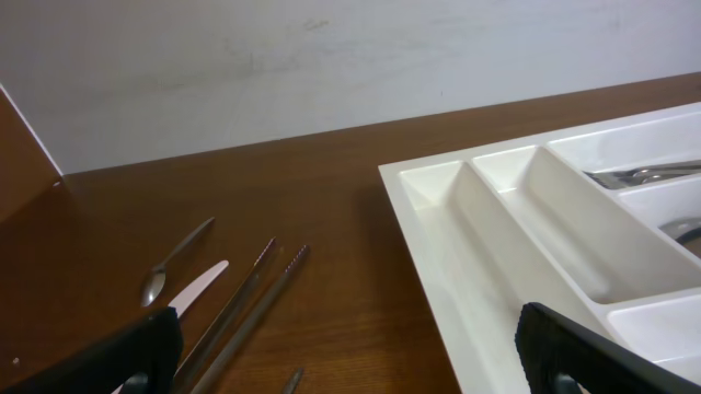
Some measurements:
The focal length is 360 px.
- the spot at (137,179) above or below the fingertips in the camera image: Above.
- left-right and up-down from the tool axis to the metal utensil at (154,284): Left: 19.9cm, then down: 16.3cm.
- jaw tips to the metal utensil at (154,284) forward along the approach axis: 21.1cm.
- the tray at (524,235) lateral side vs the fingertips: Right.
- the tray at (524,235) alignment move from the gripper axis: Right: 13.8cm, then down: 8.0cm.
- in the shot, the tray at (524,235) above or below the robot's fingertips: Above.
